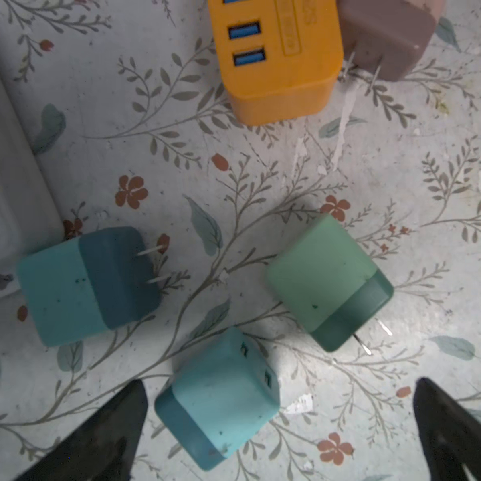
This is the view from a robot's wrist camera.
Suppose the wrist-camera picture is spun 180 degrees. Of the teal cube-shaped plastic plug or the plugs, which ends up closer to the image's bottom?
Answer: The plugs
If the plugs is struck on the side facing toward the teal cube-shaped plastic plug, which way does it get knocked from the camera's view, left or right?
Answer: Right
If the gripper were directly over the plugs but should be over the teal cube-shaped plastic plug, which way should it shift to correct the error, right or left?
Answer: Left
